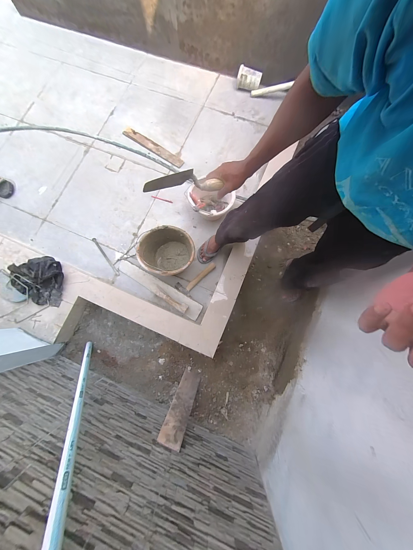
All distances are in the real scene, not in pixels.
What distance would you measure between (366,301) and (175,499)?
2.976 feet

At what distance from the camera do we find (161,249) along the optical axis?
1.142 meters

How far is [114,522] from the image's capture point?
47.9cm

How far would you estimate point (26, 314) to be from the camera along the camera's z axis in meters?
1.024

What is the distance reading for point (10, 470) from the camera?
493 millimetres

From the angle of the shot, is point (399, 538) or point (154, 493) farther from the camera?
point (154, 493)

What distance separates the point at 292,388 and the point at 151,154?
157.2 centimetres

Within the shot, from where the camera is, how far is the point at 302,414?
728 mm

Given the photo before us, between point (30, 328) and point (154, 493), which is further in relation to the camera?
point (30, 328)

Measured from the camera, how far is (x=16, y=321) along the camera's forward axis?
101.8 centimetres

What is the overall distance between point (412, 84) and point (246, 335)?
1.078m

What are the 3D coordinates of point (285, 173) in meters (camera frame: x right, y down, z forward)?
(0.213, -0.272, 0.515)

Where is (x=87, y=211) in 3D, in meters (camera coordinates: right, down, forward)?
(-0.765, -0.410, 1.233)

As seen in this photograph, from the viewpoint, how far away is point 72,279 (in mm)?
1048

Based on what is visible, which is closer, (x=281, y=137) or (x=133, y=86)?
(x=281, y=137)

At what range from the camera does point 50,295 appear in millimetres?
1016

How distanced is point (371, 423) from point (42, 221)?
1.762 m

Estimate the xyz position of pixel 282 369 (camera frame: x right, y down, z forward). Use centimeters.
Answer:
(40.3, 50.0, 102.0)

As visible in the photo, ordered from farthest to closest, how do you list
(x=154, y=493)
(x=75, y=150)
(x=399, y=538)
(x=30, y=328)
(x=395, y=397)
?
(x=75, y=150)
(x=30, y=328)
(x=154, y=493)
(x=395, y=397)
(x=399, y=538)

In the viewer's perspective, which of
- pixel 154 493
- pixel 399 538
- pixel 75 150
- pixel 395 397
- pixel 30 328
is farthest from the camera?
pixel 75 150

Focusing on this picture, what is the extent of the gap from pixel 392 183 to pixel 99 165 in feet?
5.117

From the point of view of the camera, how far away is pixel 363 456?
460 mm

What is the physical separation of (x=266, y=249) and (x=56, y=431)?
1254 mm
